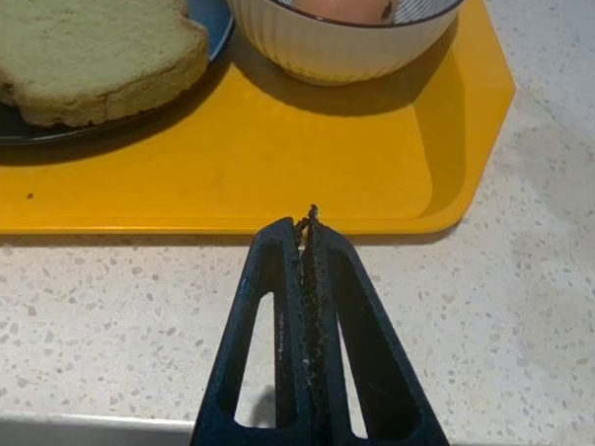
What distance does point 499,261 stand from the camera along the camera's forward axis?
0.952 feet

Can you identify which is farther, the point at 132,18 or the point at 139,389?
the point at 132,18

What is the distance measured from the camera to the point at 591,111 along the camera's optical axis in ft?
1.162

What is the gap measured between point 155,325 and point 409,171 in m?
0.141

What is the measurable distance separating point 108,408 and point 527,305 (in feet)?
0.587

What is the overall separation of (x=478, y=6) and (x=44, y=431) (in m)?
0.279

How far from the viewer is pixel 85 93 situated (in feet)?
0.852

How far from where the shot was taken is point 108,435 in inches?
8.90

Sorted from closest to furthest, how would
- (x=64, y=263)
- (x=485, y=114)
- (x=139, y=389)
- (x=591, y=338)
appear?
(x=139, y=389) < (x=64, y=263) < (x=591, y=338) < (x=485, y=114)

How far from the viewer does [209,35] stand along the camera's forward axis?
1.017ft

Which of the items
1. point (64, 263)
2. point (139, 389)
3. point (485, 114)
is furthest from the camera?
point (485, 114)

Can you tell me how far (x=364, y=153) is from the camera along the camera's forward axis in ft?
1.017

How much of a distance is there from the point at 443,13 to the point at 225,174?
0.370 ft

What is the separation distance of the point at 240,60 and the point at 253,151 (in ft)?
0.193

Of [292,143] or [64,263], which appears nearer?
[64,263]

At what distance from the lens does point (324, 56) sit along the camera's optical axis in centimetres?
28.2

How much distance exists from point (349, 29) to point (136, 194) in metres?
0.113

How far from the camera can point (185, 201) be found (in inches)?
10.95

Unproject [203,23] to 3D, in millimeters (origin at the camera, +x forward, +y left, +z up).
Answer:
(313, 47, 96)

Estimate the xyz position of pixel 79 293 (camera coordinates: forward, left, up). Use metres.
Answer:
(0.248, 0.089, -0.028)

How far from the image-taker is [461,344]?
26.4 cm

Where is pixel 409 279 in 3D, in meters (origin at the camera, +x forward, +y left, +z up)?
(0.277, -0.046, -0.025)

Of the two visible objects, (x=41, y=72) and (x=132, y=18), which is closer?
(x=41, y=72)
